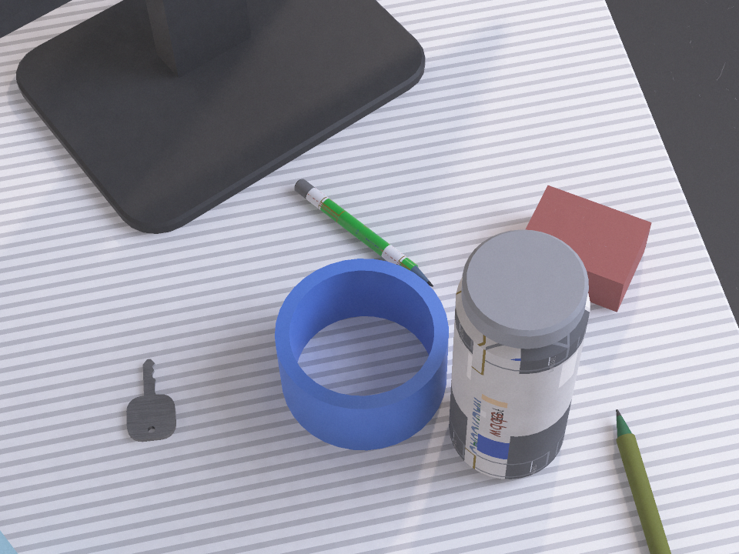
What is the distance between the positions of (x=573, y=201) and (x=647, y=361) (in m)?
0.10

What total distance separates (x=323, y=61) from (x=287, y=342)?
0.23 meters

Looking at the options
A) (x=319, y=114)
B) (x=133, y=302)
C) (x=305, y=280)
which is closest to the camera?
(x=305, y=280)

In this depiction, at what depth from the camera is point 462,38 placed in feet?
3.05

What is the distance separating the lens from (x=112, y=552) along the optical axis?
0.75 meters

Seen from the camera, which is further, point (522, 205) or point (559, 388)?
point (522, 205)

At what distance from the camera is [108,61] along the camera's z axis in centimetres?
91.3

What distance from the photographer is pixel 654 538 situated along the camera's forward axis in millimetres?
735

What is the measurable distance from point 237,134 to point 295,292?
0.15m

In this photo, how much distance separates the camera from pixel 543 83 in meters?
0.91

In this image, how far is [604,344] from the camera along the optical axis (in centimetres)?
80.7

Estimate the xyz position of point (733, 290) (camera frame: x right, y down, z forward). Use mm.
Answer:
(434, 16, 1733)

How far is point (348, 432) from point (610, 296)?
16.9 cm

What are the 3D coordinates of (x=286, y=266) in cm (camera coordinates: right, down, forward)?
(-4.8, -0.6, 84.0)

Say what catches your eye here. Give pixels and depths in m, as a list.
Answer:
- block (595, 241): 0.809 m

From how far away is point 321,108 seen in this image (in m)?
0.89

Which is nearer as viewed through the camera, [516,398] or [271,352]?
[516,398]

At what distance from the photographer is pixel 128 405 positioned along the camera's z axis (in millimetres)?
790
